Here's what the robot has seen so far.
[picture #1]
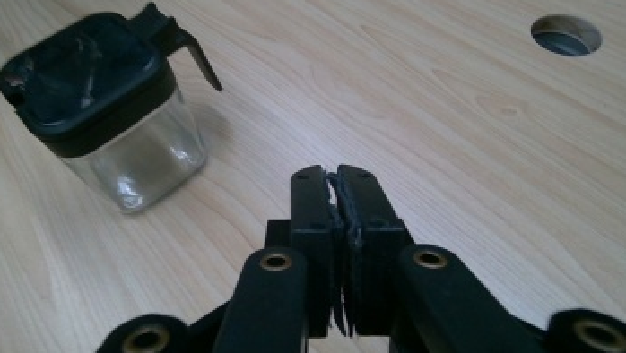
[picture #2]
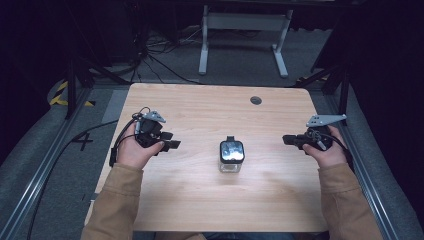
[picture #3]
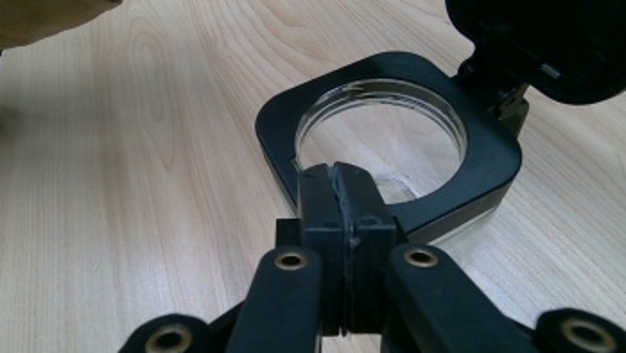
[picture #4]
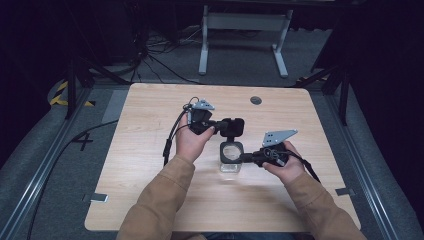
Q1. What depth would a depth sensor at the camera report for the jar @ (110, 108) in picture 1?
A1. 18.1 cm

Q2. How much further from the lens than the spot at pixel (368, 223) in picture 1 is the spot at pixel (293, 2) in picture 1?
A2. 27.7 cm

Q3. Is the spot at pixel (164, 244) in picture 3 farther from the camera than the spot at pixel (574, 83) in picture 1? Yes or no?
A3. no

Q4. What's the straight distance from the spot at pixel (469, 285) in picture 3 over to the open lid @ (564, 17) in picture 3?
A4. 9.6 cm

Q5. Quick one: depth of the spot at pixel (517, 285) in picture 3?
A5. 18.3 cm

